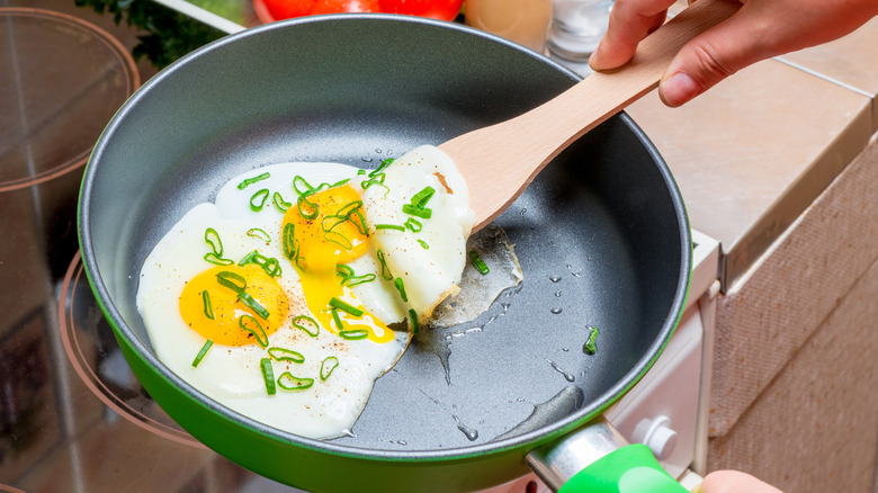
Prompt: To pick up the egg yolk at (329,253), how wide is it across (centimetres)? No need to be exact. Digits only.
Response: 3

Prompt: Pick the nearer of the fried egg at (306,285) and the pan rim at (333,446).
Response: pan rim

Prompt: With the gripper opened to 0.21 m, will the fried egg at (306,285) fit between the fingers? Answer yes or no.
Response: Yes.

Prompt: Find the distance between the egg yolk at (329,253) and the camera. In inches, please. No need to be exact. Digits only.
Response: 22

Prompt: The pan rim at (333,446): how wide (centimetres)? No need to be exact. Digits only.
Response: 21

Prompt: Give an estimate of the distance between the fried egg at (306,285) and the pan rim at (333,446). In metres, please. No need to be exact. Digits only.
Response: 0.12

